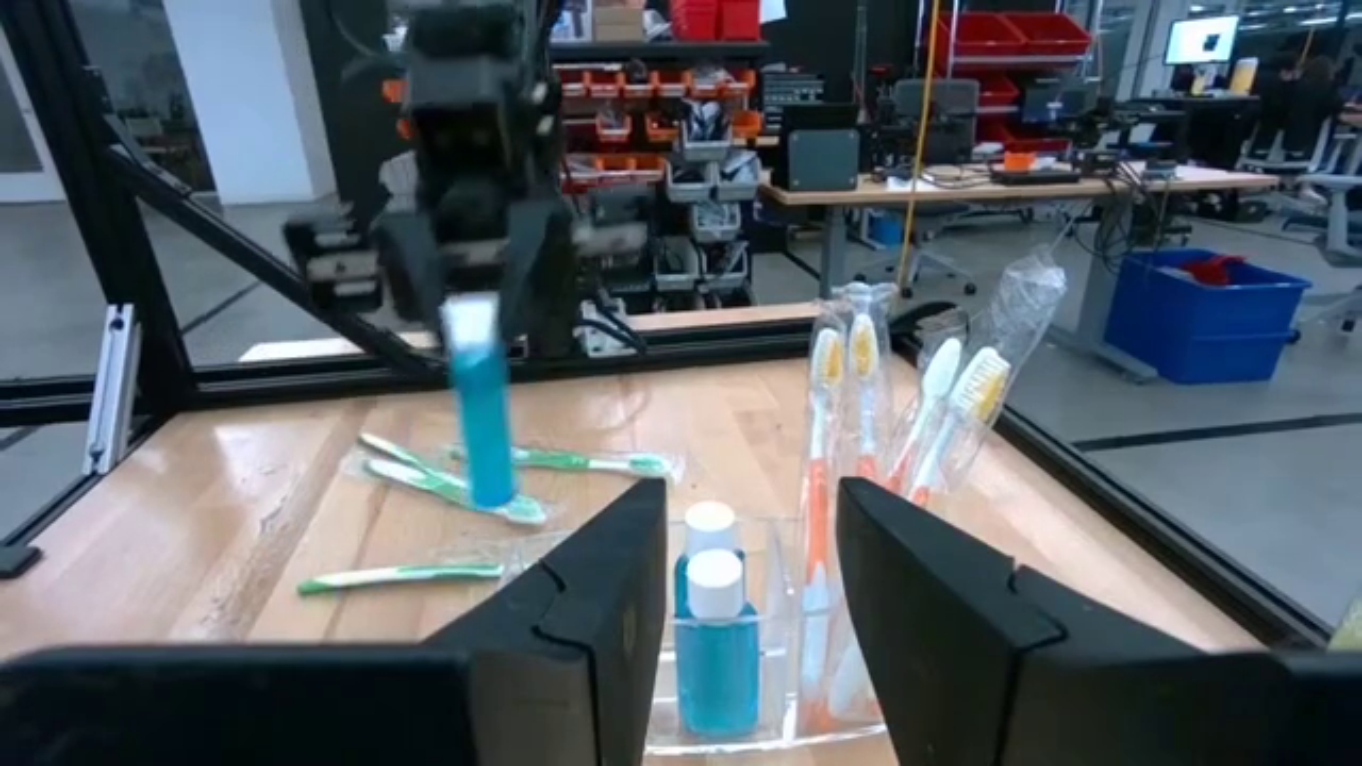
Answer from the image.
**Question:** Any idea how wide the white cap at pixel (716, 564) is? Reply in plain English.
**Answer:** Looks like 22 mm.

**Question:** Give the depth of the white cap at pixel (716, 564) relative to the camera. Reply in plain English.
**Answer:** Looks like 283 mm.

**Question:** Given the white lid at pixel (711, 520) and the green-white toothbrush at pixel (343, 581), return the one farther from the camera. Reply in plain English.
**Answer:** The green-white toothbrush is further.

